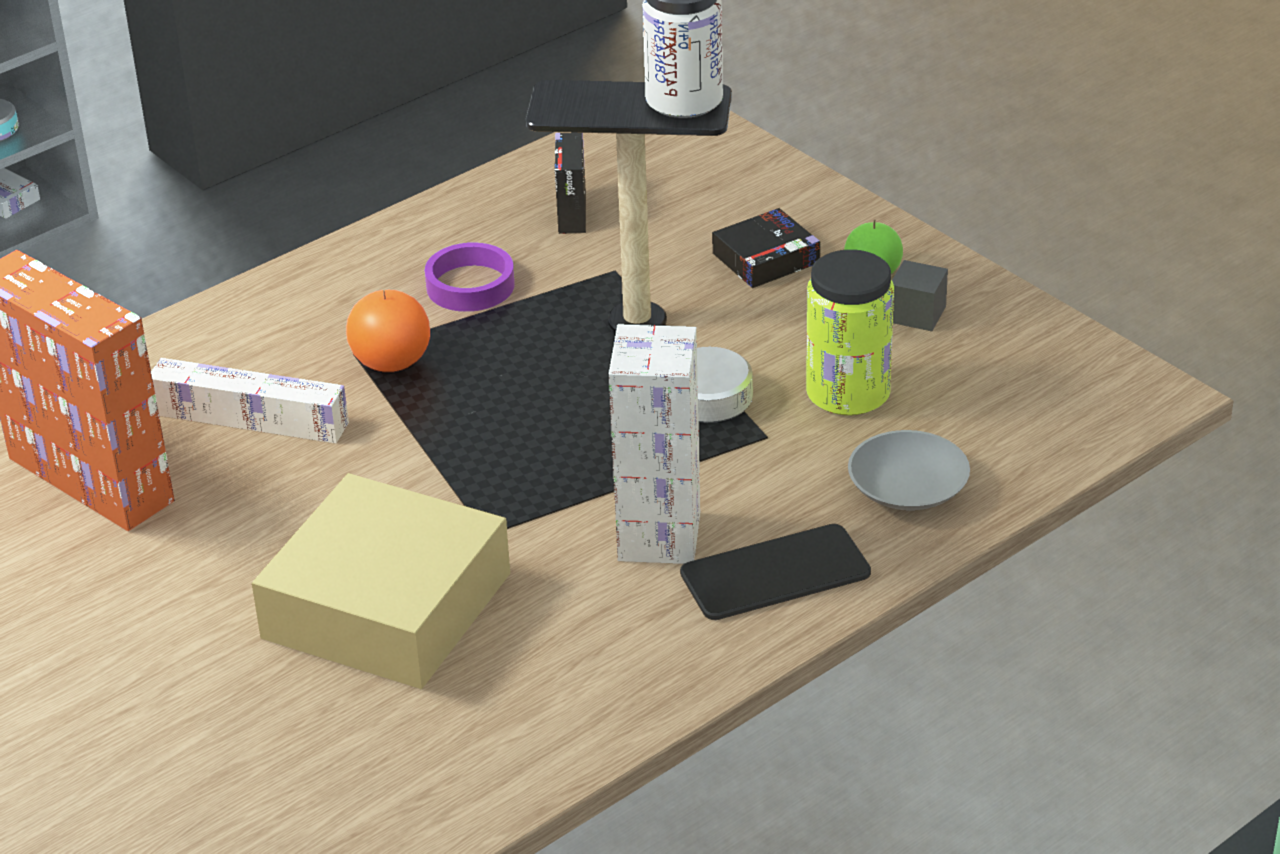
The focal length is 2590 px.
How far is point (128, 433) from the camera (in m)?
2.347
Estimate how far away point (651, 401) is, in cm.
222.8
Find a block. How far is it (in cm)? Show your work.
Pixel: (919, 295)
Opposite edges: (912, 327), (924, 264)
Size in pixels = √((924 - 912)² + (327 - 264)²) = 64 px
True size ≈ 6.5 cm
Distance = focal length · true size / size in pixels = 2590 · 6.5 / 64 = 263.0 cm
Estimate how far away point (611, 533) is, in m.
2.376
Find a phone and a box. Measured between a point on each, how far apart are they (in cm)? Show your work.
Phone: pixel (774, 571), depth ≈ 231.5 cm
Box: pixel (382, 580), depth ≈ 223.3 cm
Offset across the image ≈ 34.2 cm
Depth offset = 231.5 - 223.3 = 8.2 cm
Straight-line distance = √(offset across the image² + depth offset²) = √(34.2² + 8.2²) = 35.2 cm
